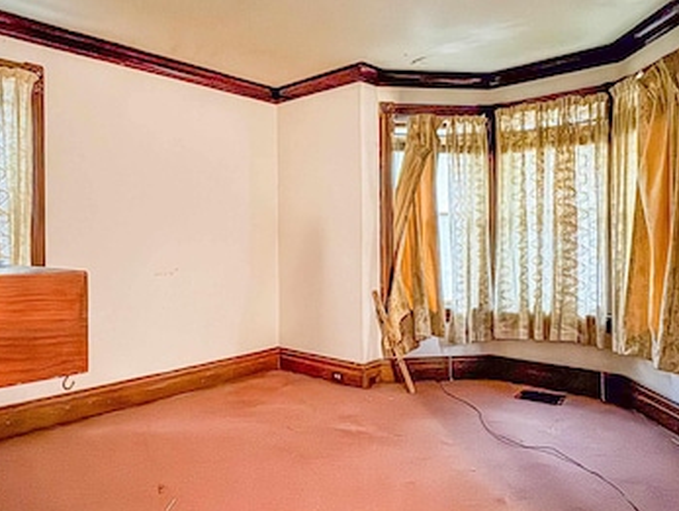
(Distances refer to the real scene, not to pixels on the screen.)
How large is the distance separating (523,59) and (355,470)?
3.30 meters

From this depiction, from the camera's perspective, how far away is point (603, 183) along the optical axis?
3.94 metres

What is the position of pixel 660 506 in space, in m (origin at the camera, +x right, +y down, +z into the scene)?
(1.38, 1.10, 2.39)

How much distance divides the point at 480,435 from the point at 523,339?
4.39 feet

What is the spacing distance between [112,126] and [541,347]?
3678 millimetres

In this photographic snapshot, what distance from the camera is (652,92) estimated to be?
136 inches

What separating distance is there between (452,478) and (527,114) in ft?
9.66

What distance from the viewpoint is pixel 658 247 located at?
11.0 feet

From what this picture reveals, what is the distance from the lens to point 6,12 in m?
2.94

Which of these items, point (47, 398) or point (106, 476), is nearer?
point (106, 476)

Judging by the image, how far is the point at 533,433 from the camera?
128 inches

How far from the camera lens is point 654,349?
10.8ft

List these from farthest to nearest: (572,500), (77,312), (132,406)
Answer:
(132,406) > (572,500) > (77,312)

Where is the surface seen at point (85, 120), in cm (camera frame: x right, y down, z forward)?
(-171, -89, 334)

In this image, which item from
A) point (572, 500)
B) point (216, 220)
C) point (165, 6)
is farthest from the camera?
point (216, 220)

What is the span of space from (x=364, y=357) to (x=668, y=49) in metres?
2.84

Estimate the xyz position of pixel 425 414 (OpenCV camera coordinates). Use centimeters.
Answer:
(56, 109, 357)

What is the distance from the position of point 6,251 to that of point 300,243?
235 centimetres

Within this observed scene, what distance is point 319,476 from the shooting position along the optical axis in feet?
8.36

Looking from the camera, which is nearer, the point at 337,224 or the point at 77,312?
the point at 77,312

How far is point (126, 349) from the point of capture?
3536 millimetres

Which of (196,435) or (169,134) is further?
(169,134)

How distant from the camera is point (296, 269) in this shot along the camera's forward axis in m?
4.61
